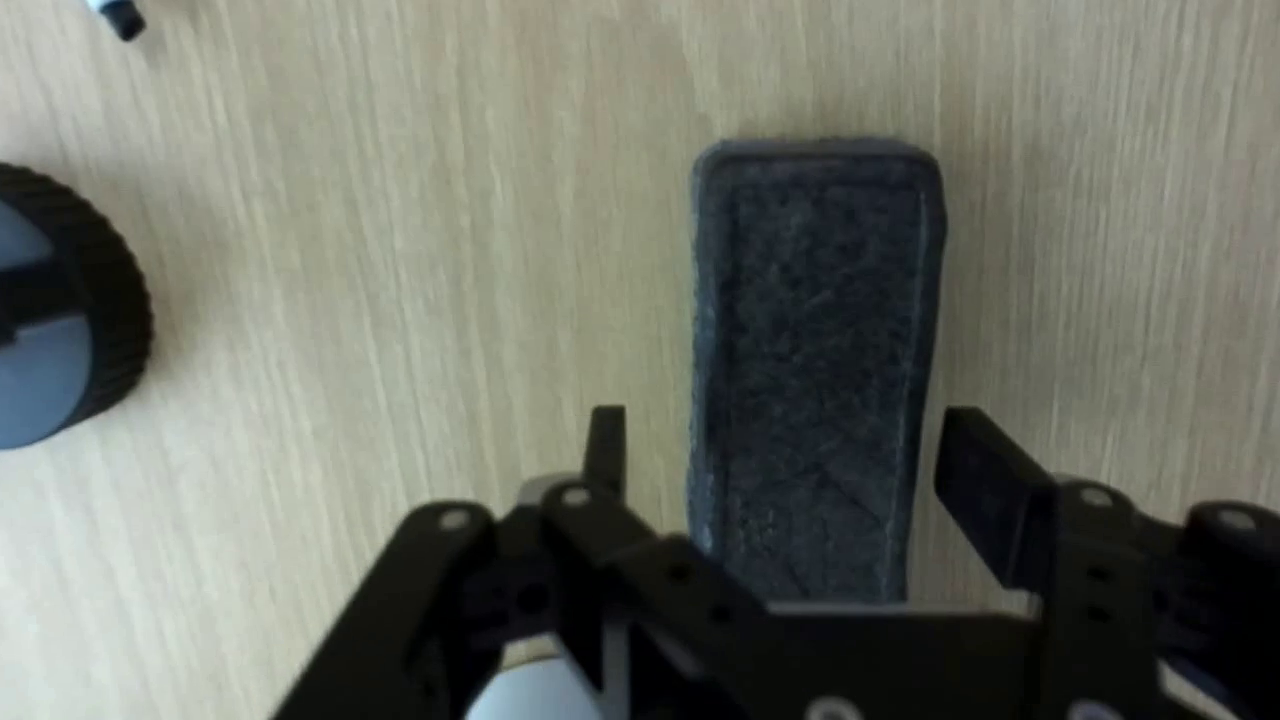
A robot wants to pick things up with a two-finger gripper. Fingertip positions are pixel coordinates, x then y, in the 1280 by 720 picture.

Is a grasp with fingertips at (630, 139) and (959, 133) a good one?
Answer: No

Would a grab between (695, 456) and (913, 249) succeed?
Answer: No

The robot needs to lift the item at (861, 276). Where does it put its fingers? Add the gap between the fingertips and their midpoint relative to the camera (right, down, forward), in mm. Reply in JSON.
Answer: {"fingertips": [[649, 355], [951, 361]], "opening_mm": 70, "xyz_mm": [36, -1, 173]}

